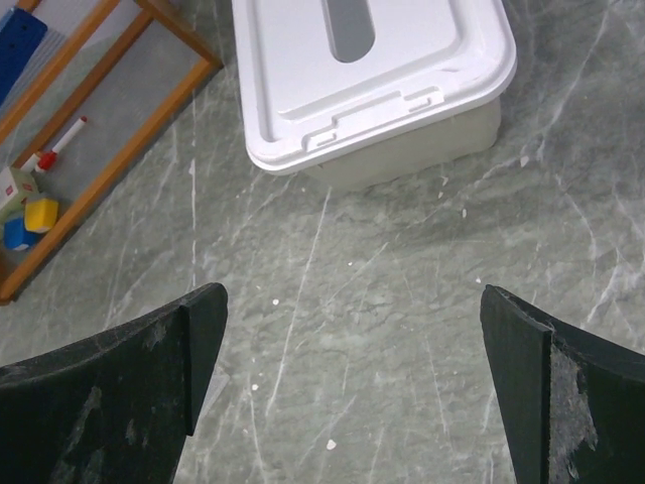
Figure out whether the spot at pixel (43, 386) or the spot at pixel (415, 337) is nearer the camera. Answer in a sentence.
The spot at pixel (415, 337) and the spot at pixel (43, 386) differ in depth, and the closer of them is the spot at pixel (43, 386).

Tell me the distance between the spot at pixel (572, 377) and the spot at pixel (415, 337). A rough figure will do. Answer in a sentence.
The straight-line distance between the spot at pixel (572, 377) and the spot at pixel (415, 337) is 14 in.

What's the z-distance of the spot at pixel (206, 137) from the camera? A rough figure will do. Answer in a sentence.
The spot at pixel (206, 137) has a depth from the camera of 24 in.

